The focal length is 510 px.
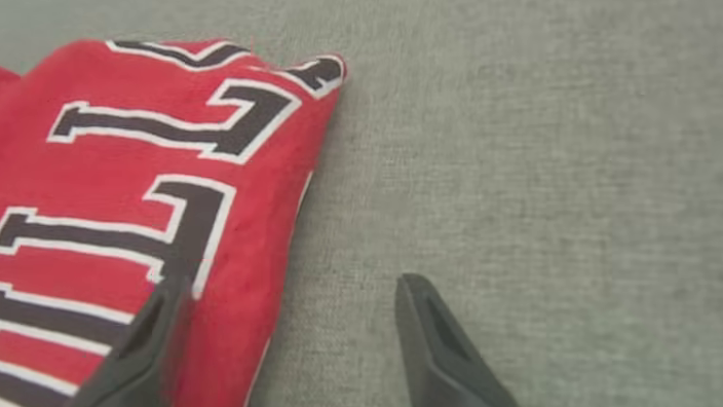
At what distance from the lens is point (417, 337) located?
0.092 metres

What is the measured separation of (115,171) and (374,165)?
7.3 centimetres

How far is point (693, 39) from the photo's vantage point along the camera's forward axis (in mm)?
160

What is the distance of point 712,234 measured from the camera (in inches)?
4.75

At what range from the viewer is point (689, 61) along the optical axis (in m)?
0.155

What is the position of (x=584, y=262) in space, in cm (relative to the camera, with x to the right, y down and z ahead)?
(4.9, 1.3, 12.2)

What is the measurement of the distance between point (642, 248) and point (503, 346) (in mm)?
38

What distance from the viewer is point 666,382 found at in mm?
104

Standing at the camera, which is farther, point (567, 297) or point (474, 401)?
point (567, 297)

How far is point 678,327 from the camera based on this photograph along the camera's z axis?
0.361ft

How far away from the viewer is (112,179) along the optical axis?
12.1 centimetres

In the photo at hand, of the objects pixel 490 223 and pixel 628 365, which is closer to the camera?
pixel 628 365

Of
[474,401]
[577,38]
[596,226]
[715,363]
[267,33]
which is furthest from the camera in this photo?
[267,33]

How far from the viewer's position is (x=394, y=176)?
150 millimetres

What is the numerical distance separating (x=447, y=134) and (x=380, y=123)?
0.070 ft

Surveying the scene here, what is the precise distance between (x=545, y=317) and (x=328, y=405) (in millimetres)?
52

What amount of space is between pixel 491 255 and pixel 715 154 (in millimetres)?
58

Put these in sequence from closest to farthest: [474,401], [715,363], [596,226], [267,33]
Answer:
[474,401] → [715,363] → [596,226] → [267,33]

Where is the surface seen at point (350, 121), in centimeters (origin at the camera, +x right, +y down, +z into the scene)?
(-0.5, -2.7, 16.8)

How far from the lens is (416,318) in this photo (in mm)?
95

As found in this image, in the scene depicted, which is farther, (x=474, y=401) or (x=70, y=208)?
(x=70, y=208)

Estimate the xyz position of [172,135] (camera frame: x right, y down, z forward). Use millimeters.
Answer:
(-51, -19, 129)

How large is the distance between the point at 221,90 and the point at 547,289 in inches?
3.74
